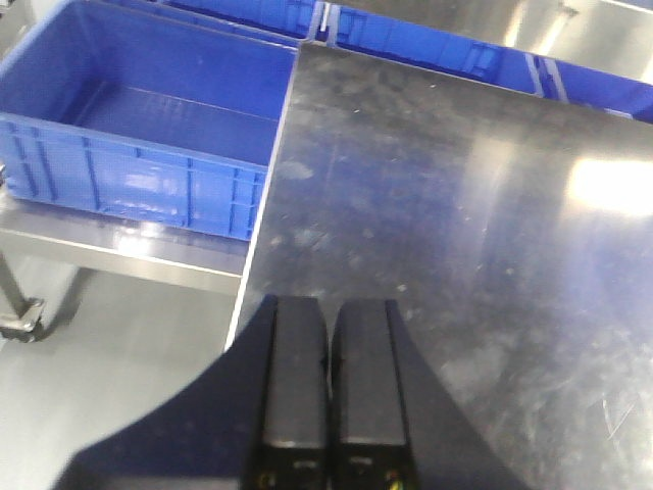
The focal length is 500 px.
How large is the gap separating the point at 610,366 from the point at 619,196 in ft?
0.568

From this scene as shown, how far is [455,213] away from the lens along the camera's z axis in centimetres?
36.5

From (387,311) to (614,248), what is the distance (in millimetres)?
332

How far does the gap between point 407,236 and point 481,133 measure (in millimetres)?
150

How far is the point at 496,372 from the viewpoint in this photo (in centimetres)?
28.3

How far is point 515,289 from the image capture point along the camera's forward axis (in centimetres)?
32.9

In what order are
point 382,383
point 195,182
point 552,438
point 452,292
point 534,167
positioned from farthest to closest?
point 195,182, point 534,167, point 452,292, point 552,438, point 382,383

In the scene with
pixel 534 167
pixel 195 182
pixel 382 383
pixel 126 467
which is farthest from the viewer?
pixel 195 182

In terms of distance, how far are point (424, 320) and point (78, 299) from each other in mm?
1030

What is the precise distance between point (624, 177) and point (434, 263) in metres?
0.224

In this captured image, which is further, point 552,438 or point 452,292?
point 452,292

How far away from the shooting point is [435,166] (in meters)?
0.394

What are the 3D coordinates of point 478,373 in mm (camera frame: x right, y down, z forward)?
(89, 81, 280)

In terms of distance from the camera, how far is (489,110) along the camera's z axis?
0.458 metres

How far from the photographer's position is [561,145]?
44.6 cm

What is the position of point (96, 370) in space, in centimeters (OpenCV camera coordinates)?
(-44.7, 29.4, 104.0)

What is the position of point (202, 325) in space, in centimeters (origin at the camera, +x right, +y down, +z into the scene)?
(-25.7, 22.6, 115.0)

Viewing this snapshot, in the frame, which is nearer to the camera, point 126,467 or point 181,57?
point 126,467

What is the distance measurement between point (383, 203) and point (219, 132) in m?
0.686

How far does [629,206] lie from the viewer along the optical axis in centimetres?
41.0

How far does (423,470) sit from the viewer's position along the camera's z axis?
0.068 metres

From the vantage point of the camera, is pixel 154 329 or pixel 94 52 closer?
pixel 94 52

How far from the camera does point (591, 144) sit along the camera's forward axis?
0.456 metres
